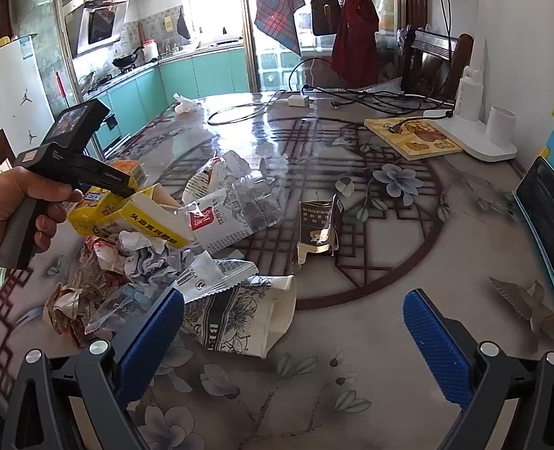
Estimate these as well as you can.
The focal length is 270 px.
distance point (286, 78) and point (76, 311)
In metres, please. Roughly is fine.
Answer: I'd say 1.23m.
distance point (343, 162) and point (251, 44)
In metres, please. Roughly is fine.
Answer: I'd say 0.97m.
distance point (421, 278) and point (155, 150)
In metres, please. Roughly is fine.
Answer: I'd say 0.52m.
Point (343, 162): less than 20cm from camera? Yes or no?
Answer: No
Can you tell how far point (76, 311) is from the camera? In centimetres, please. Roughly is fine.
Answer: About 17cm.
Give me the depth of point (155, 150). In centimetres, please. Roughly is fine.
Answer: Roughly 51cm.
